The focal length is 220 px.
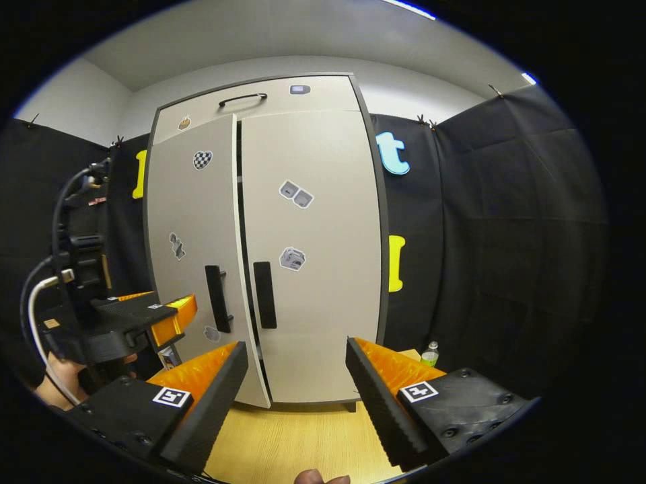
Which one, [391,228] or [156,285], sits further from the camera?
[391,228]

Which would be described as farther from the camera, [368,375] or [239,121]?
[239,121]

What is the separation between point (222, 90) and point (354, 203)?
479 mm

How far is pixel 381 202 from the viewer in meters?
0.40

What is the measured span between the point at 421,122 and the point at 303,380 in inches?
63.26

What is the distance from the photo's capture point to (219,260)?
0.34 meters

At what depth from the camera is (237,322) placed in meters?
0.35

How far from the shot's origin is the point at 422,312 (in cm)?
114.0

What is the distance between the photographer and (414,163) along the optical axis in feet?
3.60

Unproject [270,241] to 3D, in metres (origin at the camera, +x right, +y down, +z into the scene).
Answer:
(-0.094, -0.001, 0.383)

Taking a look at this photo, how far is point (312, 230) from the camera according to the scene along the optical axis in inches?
15.38

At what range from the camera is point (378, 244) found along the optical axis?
406mm

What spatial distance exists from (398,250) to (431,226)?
0.27 metres

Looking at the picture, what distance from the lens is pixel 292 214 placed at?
384 millimetres

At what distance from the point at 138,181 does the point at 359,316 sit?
1.20m

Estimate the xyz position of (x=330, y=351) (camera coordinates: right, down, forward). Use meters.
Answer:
(0.024, 0.273, 0.419)

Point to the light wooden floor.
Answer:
(289, 436)
